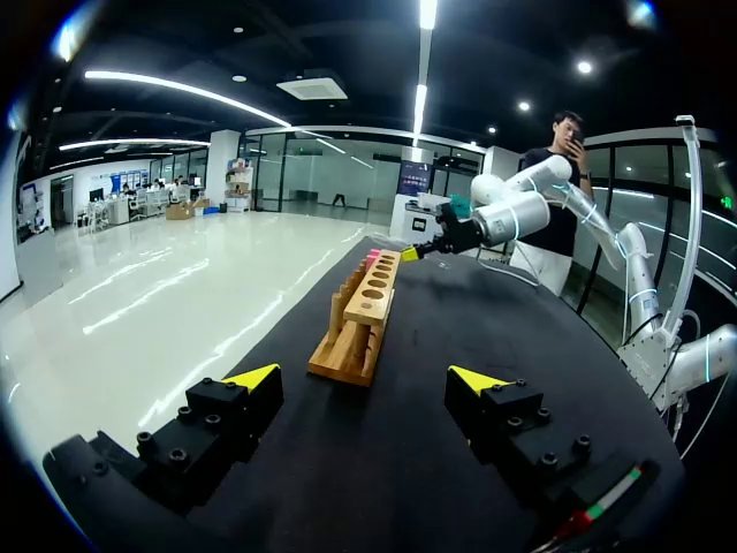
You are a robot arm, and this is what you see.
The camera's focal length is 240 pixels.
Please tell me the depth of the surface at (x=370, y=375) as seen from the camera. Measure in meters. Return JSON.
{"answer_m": 0.24}
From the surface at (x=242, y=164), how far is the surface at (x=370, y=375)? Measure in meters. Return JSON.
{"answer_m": 6.33}
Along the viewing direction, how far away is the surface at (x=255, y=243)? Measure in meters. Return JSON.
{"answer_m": 3.35}
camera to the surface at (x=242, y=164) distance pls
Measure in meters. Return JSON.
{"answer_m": 4.81}
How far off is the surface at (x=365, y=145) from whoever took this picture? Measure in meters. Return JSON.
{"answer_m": 5.26}
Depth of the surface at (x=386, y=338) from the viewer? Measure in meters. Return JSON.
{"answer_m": 0.33}
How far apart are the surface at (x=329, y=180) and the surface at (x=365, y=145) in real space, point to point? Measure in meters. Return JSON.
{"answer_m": 1.23}
